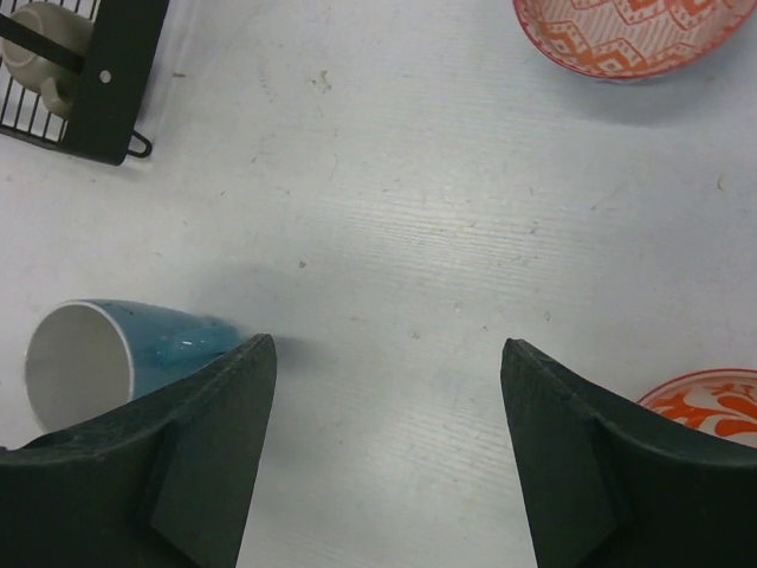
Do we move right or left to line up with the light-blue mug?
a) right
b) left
b)
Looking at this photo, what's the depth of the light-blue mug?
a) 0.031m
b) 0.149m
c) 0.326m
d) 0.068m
c)
